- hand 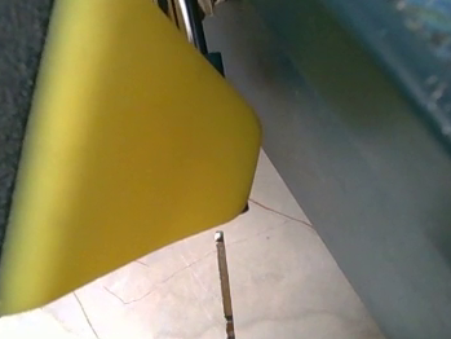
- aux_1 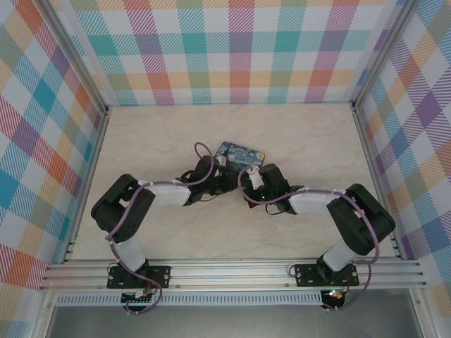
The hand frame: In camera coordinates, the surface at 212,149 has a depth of 0.065 metres.
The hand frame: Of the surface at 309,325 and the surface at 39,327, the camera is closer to the surface at 309,325.
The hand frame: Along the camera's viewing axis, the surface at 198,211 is 0.067 metres out.
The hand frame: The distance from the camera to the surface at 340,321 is 0.119 metres.
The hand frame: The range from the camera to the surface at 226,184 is 0.072 metres.
